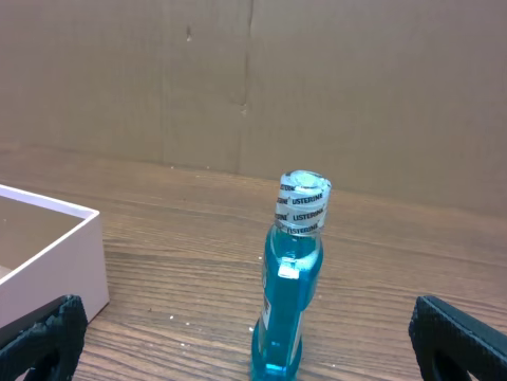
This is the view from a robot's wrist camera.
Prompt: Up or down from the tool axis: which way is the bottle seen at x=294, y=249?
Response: down

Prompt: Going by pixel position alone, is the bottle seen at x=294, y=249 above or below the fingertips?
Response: above

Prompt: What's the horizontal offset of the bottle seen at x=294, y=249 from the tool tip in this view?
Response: 3.0cm right

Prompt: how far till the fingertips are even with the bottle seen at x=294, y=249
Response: 10.0cm

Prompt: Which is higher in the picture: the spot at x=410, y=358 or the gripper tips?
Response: the gripper tips

